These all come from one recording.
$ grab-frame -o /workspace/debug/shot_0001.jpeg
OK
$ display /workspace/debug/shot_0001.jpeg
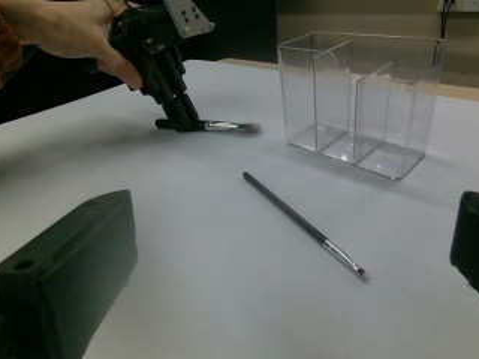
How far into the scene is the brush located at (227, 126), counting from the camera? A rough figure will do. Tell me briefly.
Looks like 0.38 metres.
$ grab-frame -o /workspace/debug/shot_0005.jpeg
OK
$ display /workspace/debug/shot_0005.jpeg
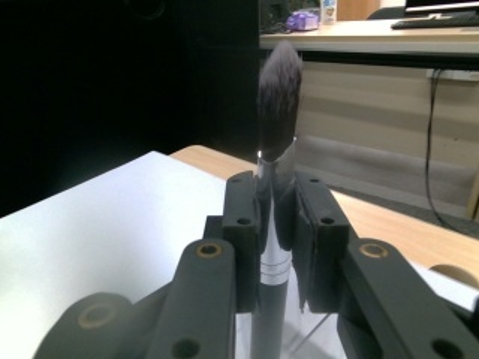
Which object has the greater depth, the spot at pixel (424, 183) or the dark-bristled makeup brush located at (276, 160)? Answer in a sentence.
It's the spot at pixel (424, 183).
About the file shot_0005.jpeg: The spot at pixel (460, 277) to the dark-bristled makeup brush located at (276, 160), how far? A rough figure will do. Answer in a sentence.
My estimate is 0.36 metres.
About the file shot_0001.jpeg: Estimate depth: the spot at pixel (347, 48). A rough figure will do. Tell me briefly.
Looks like 0.29 metres.
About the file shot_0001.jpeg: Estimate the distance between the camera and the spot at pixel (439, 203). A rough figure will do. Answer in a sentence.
The camera is 0.23 metres from the spot at pixel (439, 203).
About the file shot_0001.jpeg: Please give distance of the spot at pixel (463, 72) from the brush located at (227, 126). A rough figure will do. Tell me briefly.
Roughly 1.33 metres in a straight line.
